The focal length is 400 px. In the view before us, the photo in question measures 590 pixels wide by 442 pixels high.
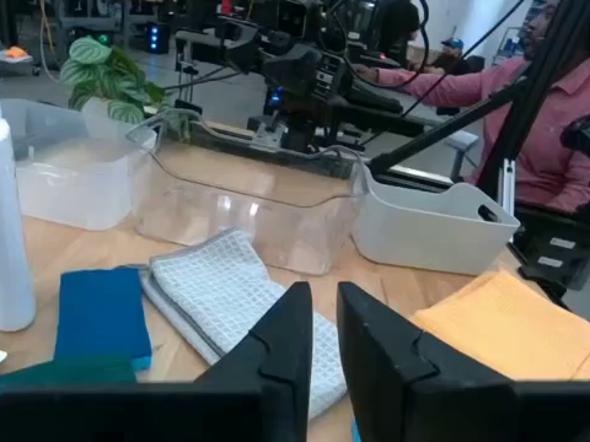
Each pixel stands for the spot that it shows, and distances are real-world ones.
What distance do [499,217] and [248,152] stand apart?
42.1 centimetres

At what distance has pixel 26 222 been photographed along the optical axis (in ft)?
1.333

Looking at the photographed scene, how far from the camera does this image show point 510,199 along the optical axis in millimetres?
684

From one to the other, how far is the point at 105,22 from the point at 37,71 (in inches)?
35.95

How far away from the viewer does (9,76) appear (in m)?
3.440

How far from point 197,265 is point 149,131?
187 mm

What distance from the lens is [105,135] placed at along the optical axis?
51.1 cm

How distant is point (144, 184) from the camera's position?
1.317ft

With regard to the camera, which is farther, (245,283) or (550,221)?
(550,221)

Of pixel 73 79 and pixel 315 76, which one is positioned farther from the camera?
pixel 73 79

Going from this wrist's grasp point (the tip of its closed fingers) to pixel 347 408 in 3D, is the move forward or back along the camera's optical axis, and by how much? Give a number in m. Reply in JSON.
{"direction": "forward", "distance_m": 0.187}

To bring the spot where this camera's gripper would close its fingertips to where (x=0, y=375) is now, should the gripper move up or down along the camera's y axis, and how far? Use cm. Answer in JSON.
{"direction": "down", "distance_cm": 7.4}

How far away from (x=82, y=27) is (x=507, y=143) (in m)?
4.493

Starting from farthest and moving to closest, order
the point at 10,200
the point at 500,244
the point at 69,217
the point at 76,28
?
1. the point at 76,28
2. the point at 500,244
3. the point at 69,217
4. the point at 10,200

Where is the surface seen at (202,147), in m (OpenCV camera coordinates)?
(-0.168, -0.132, 0.715)

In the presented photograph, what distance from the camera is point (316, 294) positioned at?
0.414m

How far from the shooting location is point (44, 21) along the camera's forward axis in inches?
143.03

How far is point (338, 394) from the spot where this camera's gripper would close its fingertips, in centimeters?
21.4

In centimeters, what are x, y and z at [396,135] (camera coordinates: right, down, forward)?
(29.9, -25.2, 118.8)

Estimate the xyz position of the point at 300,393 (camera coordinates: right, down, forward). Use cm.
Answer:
(0.1, 2.7, 6.3)

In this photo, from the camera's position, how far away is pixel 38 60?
3.762 m

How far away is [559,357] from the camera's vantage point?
0.362 m

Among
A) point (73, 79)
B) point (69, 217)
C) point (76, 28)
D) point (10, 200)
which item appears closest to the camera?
point (10, 200)

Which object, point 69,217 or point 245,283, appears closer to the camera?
point 245,283

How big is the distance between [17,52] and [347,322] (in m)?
4.586

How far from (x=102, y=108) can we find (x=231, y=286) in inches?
15.35

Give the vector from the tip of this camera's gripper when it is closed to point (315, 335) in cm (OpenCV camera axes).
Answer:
(1.0, 7.6, 22.4)
